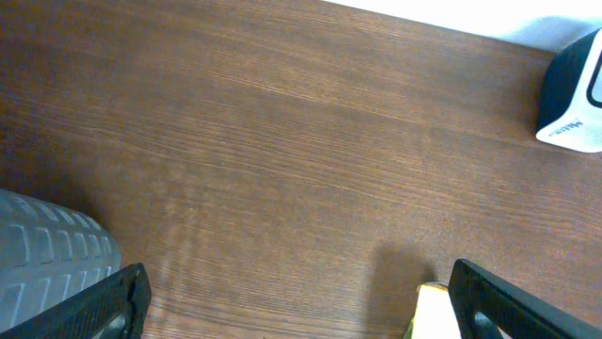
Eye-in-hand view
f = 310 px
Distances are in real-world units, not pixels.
1. For the log: distance between pixel (111, 134) and pixel (306, 169)? Round it. Don't use digits.
twenty-three centimetres
2. Need depth of pixel (306, 169) from the camera. Round it. Don't use digits.
thirty-six centimetres
3. Identify whichever of pixel (402, 183) and pixel (33, 267) lies farther from the camera.
pixel (402, 183)
